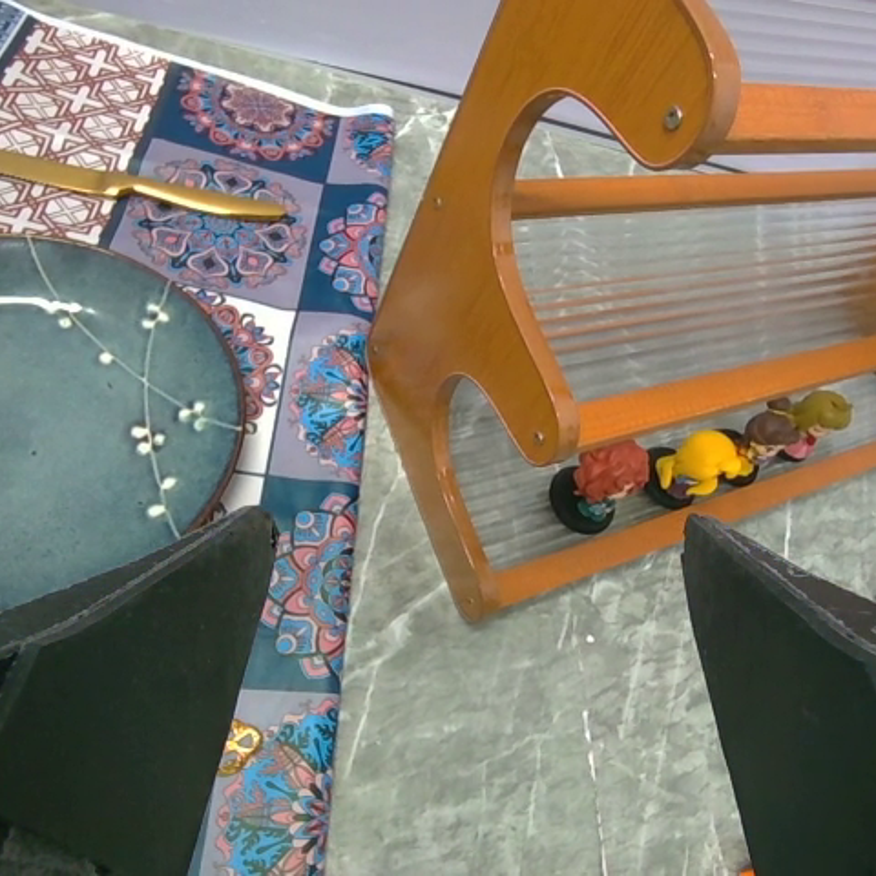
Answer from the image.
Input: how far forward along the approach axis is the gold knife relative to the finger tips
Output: About 12.9 inches.
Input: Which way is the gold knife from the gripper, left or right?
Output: Left.
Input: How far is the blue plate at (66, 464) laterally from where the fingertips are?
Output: Left by 8.8 inches.
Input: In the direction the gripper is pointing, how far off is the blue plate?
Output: About 5.5 inches.
